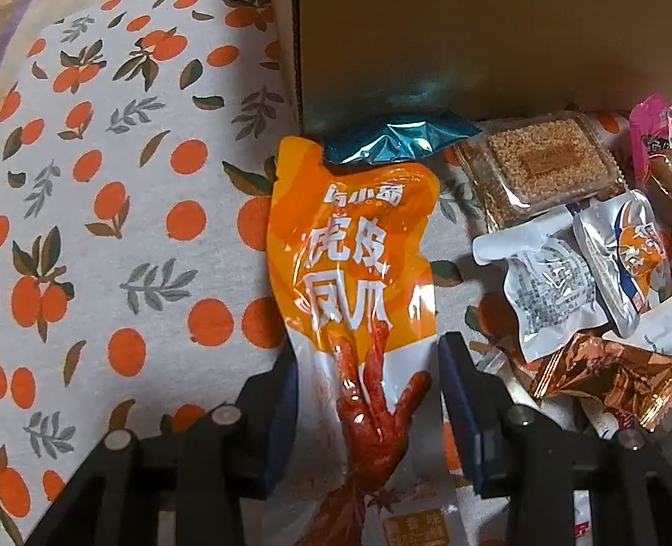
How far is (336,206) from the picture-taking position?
13.6 centimetres

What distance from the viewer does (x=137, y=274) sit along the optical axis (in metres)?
0.158

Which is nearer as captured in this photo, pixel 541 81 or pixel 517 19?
pixel 517 19

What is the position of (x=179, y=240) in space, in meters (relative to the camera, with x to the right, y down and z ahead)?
(-0.073, -0.014, 0.164)

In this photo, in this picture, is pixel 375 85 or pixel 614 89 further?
pixel 614 89

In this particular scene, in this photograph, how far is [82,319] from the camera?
0.493 feet

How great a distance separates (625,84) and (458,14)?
0.498 ft

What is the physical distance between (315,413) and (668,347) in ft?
0.587

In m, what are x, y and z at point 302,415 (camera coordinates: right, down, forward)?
(-0.011, 0.046, 0.115)

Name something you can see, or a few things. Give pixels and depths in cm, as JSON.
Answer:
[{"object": "orange chicken-feet pouch", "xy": [356, 269], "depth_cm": 13.0}, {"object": "teal packet", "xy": [394, 133], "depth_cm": 15.2}, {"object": "open cardboard box", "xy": [474, 22], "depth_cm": 11.3}]

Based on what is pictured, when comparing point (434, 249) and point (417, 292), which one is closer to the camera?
point (417, 292)

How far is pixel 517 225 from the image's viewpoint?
0.158m

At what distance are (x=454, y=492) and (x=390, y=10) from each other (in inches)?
6.65

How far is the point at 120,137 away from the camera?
182mm

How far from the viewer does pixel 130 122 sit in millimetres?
185

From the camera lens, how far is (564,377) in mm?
139

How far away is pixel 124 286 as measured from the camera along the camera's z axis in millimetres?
156

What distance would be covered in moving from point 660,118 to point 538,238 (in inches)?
5.80
